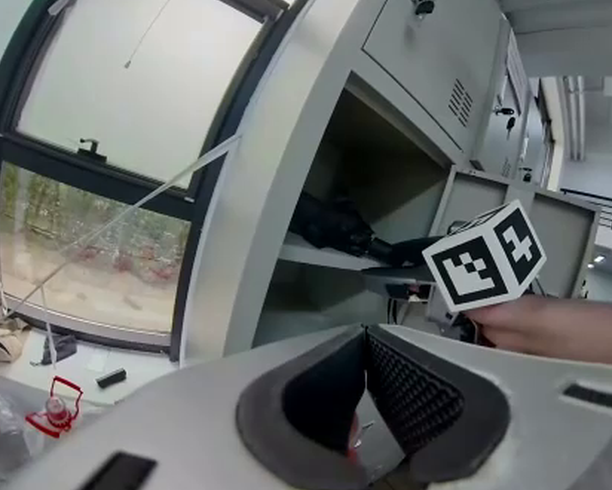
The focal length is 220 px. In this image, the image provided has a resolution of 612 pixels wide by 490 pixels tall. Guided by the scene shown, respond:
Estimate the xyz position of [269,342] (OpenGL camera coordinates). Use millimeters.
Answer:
(-71, -180, -414)

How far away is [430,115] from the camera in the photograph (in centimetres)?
25.0

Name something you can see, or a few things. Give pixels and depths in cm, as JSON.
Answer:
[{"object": "umbrella", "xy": [329, 223], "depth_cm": 36.3}]

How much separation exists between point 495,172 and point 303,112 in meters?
0.46

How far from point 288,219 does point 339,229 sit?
156mm

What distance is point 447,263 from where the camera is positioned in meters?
0.16

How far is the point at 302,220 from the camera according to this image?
37.2 cm

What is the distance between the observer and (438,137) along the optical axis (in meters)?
0.27

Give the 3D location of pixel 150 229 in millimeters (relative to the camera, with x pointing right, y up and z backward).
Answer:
(-586, 46, -801)

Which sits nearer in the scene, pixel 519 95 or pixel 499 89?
pixel 499 89

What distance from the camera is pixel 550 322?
0.384 ft

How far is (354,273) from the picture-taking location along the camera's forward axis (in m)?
0.50

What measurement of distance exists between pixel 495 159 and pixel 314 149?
430 mm

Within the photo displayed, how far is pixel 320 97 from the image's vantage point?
0.624 feet

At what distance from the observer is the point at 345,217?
0.36 meters

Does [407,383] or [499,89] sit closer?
[407,383]

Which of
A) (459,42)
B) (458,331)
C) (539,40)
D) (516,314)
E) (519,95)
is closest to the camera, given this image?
(516,314)

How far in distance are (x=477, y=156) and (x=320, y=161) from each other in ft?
1.39
